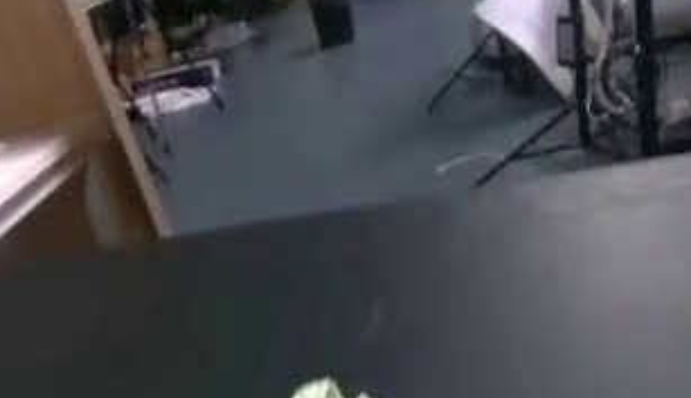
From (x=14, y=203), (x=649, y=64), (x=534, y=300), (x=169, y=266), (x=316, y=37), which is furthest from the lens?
(x=316, y=37)

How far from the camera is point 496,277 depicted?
451 mm

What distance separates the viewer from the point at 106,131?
1.281 metres

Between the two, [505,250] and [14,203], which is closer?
[505,250]

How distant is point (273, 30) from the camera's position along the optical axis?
6.263 m

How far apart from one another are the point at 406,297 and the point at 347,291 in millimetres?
41

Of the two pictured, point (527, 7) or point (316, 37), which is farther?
point (316, 37)

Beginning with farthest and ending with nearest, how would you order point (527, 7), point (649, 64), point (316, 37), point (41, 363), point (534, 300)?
point (316, 37), point (527, 7), point (649, 64), point (41, 363), point (534, 300)

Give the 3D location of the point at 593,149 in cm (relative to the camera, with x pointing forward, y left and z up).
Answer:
(249.7, -75.4, 14.3)

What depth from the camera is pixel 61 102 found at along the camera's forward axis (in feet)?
4.898

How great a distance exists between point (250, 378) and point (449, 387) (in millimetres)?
112

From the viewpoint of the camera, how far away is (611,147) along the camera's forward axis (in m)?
2.441

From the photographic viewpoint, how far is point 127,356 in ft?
1.512

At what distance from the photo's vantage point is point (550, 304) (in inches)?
16.35

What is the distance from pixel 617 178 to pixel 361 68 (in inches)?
156.66

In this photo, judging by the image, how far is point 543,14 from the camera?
3.203 metres

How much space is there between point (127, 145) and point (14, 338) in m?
0.596

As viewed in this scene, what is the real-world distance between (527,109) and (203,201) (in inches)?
53.37

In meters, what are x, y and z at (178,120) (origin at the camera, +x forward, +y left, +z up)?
(4.502, 1.022, 0.480)

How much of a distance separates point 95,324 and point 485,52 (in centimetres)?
353.2

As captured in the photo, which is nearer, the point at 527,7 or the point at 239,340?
the point at 239,340

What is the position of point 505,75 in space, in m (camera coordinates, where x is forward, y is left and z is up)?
(3.439, -0.667, 0.520)

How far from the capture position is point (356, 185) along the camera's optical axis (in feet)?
9.450
